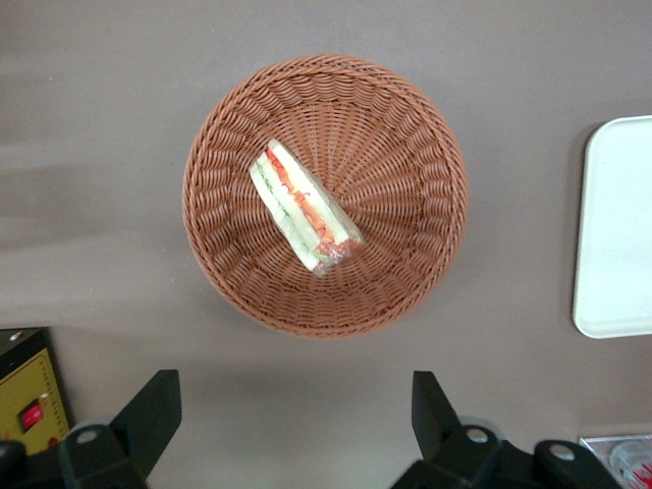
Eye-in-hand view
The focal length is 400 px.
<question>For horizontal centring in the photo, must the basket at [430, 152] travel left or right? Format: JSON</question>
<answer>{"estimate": "left"}</answer>
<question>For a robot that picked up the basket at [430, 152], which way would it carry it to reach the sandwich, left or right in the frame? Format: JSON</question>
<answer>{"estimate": "left"}</answer>
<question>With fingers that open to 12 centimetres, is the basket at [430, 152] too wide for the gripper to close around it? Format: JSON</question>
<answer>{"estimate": true}</answer>
